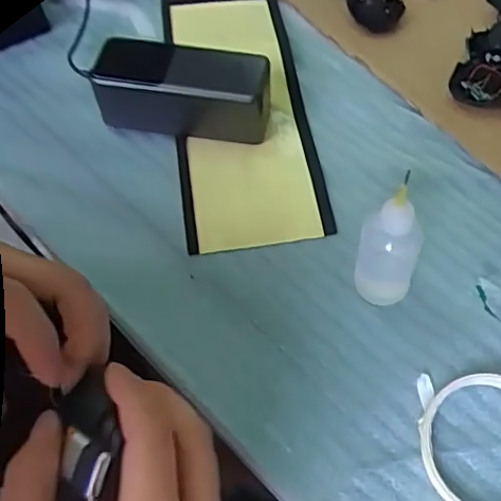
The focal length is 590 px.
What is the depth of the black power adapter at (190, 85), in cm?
47.5
